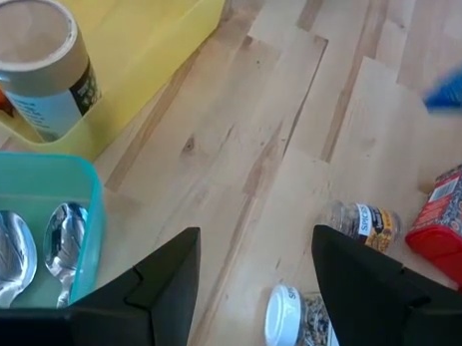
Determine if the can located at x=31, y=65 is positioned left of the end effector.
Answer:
yep
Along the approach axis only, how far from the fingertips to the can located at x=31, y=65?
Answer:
about 92 mm
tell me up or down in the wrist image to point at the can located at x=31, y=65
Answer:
up
